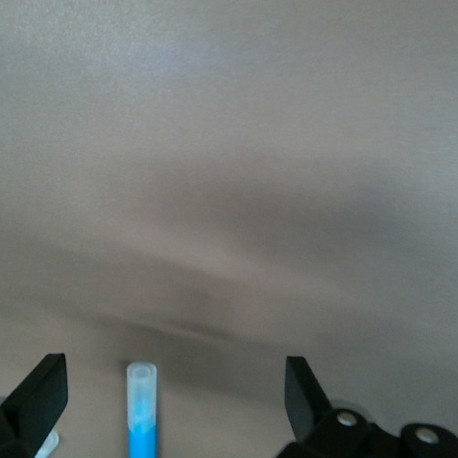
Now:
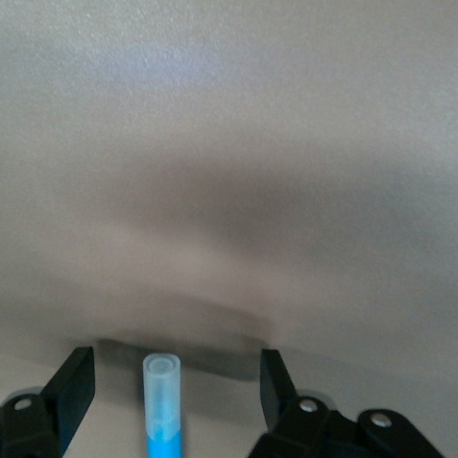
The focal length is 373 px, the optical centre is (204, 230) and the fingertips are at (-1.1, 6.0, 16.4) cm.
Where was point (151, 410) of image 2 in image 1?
[131, 407]
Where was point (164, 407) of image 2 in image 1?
[142, 406]
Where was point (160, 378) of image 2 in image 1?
[140, 382]
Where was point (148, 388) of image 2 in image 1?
[130, 389]
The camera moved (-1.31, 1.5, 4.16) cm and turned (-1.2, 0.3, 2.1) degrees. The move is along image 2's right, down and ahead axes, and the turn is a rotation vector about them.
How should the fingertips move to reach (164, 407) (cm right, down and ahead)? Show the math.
Same point in image 1: (142, 406)
Lens distortion: small
With the camera's turn undone = (142, 406) rotated by (1.2, -0.3, -2.1) degrees = (147, 399)
Disparity in x = 147 - 164 = -17 px
Pixels from centre = 147 - 204 = -57 px
Depth = (focal length · move right - pixels from centre · move ahead) / disparity = (373 · (-1.31) - (-57) · 4.16) / (-17) = (-488.63 - (-237.12)) / (-17) = -251.51 / (-17) = 14.8 cm
Right of the camera = (x - centre x) · depth / focal length = (164 - 204) · 14.8 / 373 = -1.6 cm
Down from the camera = (y - centre y) · depth / focal length = (407 - 230) · 14.8 / 373 = 7.0 cm
From the fingertips = (right, down, depth) - fingertips = (-1.6, 7.0, 14.8) - (-1.1, 6.0, 16.4) = (-0.5, 1.0, -1.6) cm
Would closing now pinch that exact spot? yes
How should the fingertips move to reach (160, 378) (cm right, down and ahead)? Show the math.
Same point in image 1: (140, 382)
Lens distortion: small, but the shift is too small to rely on once the turn is undone
Depth ≈ 14.8 cm
Right of the camera = (x - centre x) · depth / focal length = (160 - 204) · 14.8 / 373 = -1.7 cm
Down from the camera = (y - centre y) · depth / focal length = (378 - 230) · 14.8 / 373 = 5.9 cm
From the fingertips = (right, down, depth) - fingertips = (-1.7, 5.9, 14.8) - (-1.1, 6.0, 16.4) = (-0.6, -0.1, -1.6) cm
Would closing now pinch that exact spot? yes
